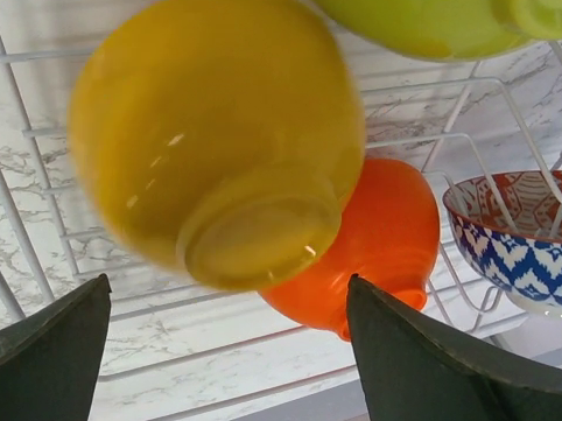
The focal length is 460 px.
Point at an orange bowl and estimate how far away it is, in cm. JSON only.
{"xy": [386, 243], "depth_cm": 21.0}
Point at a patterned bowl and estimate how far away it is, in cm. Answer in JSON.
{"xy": [549, 274], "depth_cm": 19.6}
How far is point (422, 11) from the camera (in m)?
0.113
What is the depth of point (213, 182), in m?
0.131
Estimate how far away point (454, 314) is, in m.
0.510
